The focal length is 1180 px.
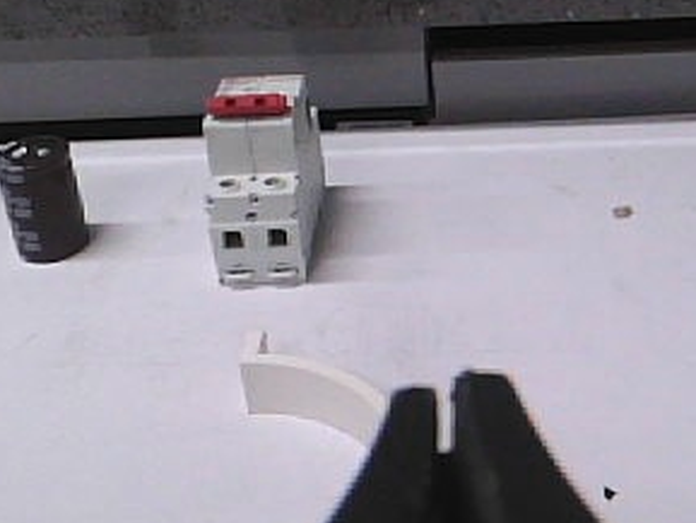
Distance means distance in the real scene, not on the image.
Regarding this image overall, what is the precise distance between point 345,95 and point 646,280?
0.196 metres

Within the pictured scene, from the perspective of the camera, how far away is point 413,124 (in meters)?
0.594

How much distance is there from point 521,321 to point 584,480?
8.5cm

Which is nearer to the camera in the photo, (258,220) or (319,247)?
(258,220)

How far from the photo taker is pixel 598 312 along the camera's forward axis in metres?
0.443

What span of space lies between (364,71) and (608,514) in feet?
0.933

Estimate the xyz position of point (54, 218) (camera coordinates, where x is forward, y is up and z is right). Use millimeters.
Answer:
(502, 19, -120)

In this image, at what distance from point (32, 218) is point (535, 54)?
24.5cm

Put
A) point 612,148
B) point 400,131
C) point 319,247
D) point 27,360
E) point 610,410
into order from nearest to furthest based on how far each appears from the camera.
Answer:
1. point 610,410
2. point 27,360
3. point 319,247
4. point 612,148
5. point 400,131

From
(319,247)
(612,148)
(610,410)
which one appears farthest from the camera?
(612,148)

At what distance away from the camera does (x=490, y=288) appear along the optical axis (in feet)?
1.524

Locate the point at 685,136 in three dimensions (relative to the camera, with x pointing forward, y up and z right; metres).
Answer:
(0.552, 0.059, 0.160)

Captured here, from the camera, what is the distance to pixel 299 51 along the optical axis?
572 mm

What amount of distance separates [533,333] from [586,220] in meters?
0.082

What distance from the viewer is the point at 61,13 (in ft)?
1.834

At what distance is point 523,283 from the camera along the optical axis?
46.4 centimetres

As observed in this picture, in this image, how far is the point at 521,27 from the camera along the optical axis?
1.879 ft

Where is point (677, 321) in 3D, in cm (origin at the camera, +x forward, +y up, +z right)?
(43.2, -2.2, 12.1)

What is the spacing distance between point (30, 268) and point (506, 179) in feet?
0.685

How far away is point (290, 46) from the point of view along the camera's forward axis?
1.872 ft

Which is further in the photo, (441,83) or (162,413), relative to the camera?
(441,83)

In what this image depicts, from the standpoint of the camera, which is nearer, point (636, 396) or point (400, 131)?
point (636, 396)

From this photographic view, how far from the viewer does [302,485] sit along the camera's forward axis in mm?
384
